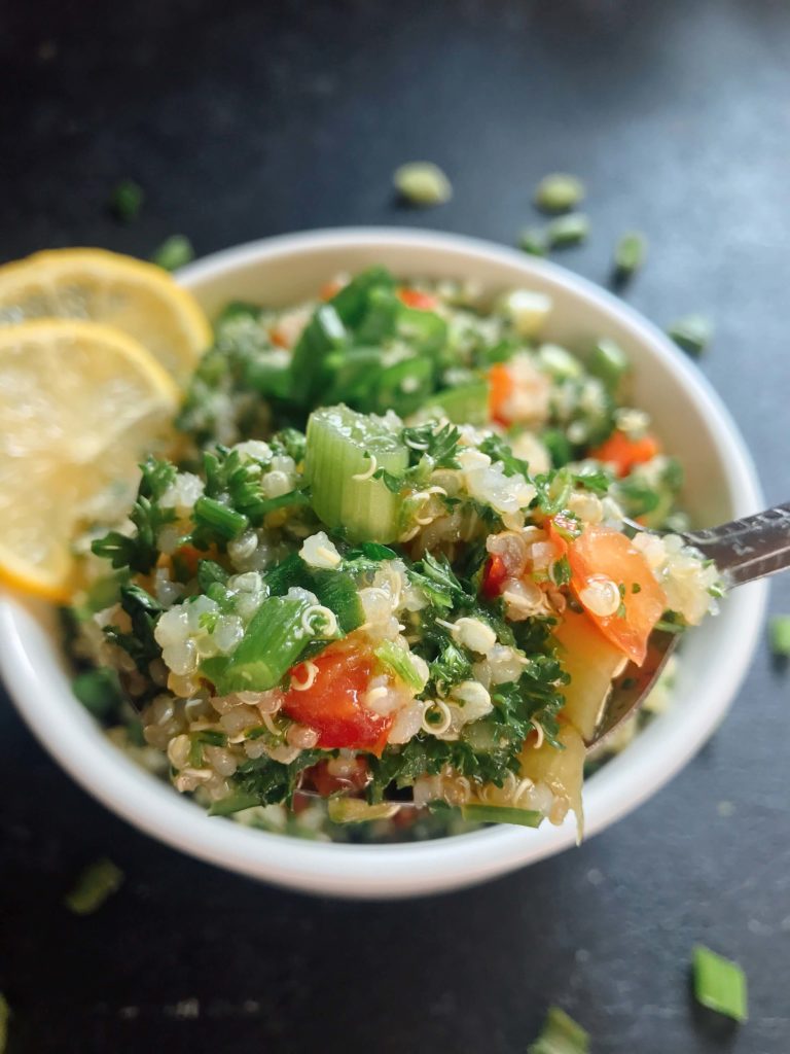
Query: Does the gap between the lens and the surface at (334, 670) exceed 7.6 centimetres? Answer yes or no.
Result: Yes.
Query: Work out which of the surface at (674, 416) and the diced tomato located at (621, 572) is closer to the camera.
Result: Going with the diced tomato located at (621, 572).
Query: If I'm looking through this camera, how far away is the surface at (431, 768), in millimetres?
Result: About 149 millimetres.
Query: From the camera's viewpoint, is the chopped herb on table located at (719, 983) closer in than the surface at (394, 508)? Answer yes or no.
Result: No.
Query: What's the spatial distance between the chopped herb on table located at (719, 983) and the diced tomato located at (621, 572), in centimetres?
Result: Just about 5.9 centimetres.
